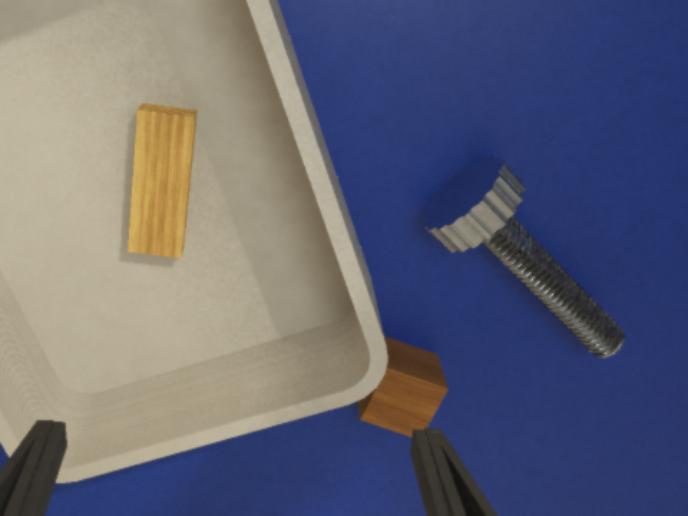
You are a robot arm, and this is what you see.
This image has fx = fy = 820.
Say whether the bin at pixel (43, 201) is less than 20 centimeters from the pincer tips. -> No
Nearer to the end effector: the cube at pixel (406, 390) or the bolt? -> The answer is the bolt.
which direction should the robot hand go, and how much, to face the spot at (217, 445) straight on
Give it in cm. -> 2.0 centimeters left and 21.6 centimeters down should do it.
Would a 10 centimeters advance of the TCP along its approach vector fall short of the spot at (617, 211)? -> Yes
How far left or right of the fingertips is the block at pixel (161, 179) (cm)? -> 4.3 centimeters left to line up with the block at pixel (161, 179).
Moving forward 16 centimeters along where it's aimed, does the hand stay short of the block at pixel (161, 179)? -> Yes
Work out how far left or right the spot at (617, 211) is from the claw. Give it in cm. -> Something like 18.7 centimeters right.
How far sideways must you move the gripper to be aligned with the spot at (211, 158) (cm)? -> Around 1.9 centimeters left.
